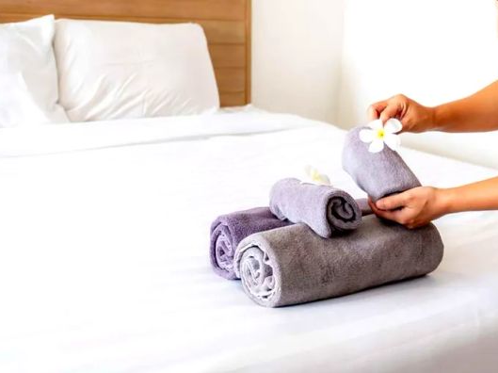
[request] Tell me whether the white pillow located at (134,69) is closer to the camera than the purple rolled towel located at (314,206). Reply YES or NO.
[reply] NO.
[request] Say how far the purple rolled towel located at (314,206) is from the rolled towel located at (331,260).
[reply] 9.9cm.
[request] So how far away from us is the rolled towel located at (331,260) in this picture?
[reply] 155.4cm.
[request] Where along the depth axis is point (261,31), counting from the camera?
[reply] 396.7cm.
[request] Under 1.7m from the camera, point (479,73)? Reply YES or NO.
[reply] NO.
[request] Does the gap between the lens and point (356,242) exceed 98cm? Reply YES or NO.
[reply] YES.
